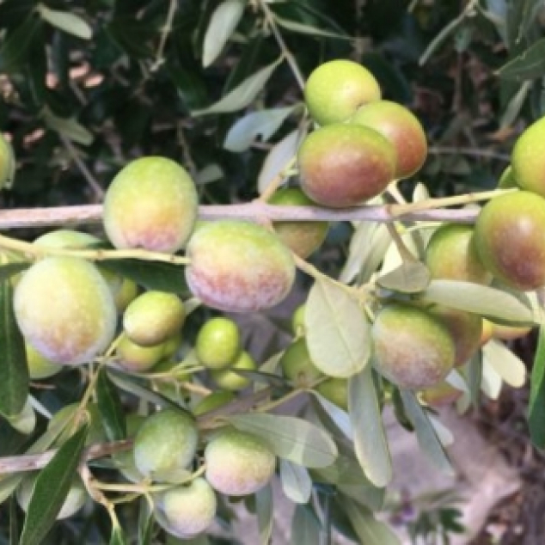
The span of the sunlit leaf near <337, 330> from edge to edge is 1.4 cm.
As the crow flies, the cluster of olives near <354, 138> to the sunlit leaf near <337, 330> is 4.1 cm.
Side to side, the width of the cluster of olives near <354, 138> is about 2.6 cm.
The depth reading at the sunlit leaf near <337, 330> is 26.8 cm.
